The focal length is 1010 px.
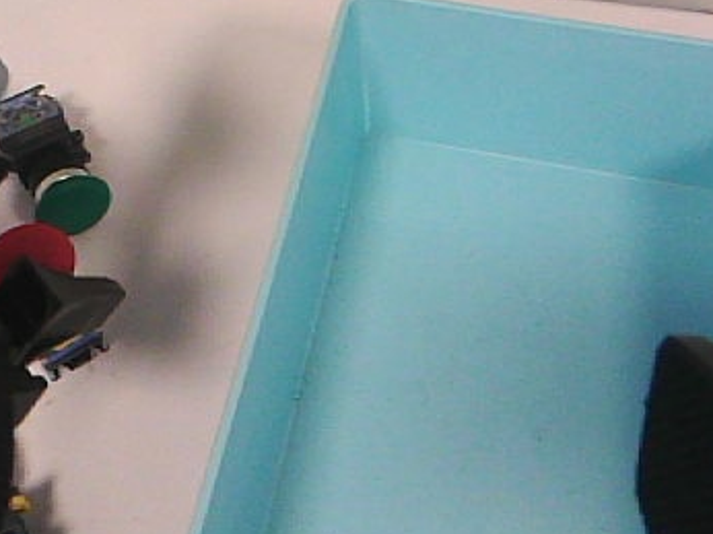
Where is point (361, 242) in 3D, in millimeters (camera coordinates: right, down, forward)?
(3, -12, 505)

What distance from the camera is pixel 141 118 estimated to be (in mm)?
546

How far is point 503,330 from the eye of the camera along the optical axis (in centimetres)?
48.4

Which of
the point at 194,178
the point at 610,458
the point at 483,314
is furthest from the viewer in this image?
the point at 194,178

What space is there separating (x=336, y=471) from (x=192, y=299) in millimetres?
109

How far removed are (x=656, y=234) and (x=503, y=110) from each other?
3.83 inches

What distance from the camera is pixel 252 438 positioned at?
392 millimetres

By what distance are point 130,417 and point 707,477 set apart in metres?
0.388

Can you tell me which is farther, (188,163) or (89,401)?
(188,163)

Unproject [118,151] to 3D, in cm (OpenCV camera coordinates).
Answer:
(-12.7, -6.1, 53.6)

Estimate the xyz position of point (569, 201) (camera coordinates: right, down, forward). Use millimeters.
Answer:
(108, -34, 517)

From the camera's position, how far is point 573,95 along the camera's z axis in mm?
477

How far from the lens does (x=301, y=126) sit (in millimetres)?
544

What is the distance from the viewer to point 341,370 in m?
0.473

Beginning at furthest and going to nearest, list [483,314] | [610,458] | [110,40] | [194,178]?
[110,40], [194,178], [483,314], [610,458]

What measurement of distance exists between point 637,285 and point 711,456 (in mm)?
405

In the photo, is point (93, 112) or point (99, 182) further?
point (93, 112)

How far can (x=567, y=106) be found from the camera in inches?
19.10

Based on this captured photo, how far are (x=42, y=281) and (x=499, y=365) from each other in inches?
9.03

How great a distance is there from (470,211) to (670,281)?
10.1 centimetres

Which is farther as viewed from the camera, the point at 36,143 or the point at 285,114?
the point at 285,114

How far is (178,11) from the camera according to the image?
1.910ft

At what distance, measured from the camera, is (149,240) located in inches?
20.06
